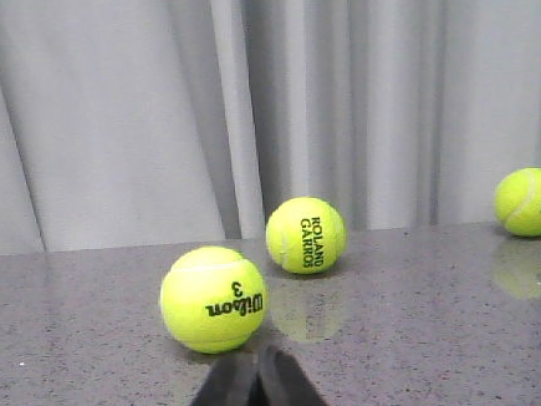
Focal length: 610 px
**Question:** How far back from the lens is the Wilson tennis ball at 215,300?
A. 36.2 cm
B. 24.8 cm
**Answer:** A

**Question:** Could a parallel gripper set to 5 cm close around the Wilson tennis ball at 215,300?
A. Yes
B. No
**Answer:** B

